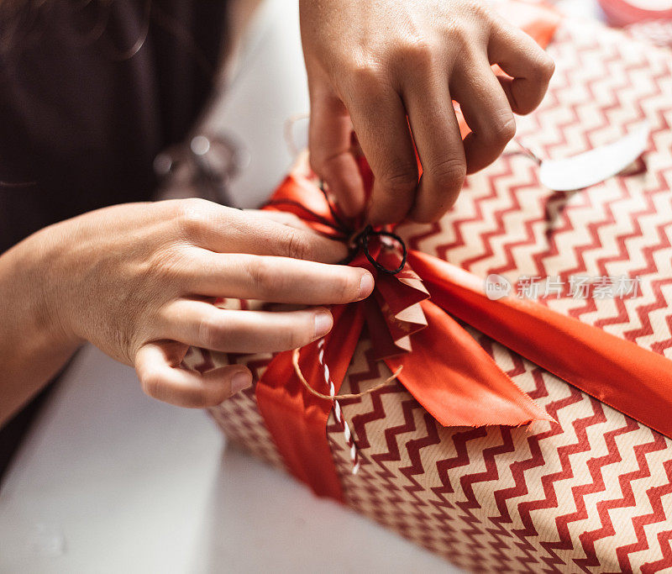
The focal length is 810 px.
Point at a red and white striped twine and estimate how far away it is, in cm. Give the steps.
Position in the image: (338, 409)
Opposite edges: (317, 342), (356, 473)
Span in the image = √((356 − 317)² + (473 − 342)²) = 137 px
Real span ≈ 6.4 cm
Depth = focal length × real span ÷ span in the image = 810 × 6.4 ÷ 137 = 37.8 cm
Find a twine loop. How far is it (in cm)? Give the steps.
Position in the image: (338, 397)
Opposite edges: (296, 376), (395, 379)
Span in the image = √((395 − 296)² + (379 − 376)²) = 99 px
Real span ≈ 4.7 cm
Depth = focal length × real span ÷ span in the image = 810 × 4.7 ÷ 99 = 38.5 cm
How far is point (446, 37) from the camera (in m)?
0.354
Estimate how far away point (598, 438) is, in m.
0.364
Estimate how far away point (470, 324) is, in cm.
39.5
